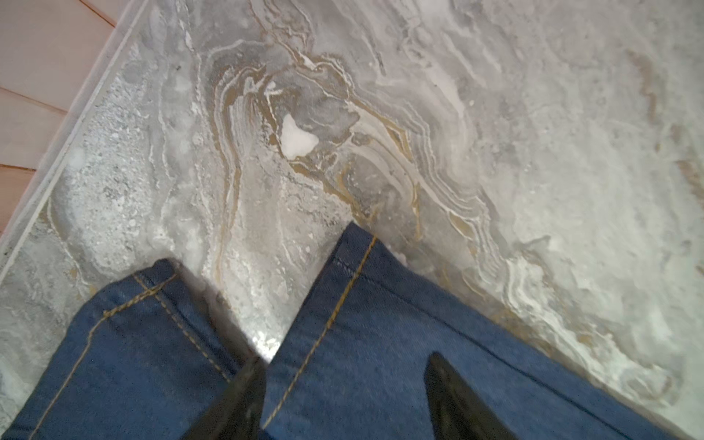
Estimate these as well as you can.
Measure the sideways offset of the dark navy-blue denim trousers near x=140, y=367 from the jaws.
a) 10 centimeters right
b) 10 centimeters left

b)

in my own camera frame should I move up or down so I'm pointing straight at the dark navy-blue denim trousers
a) down
b) up

a)

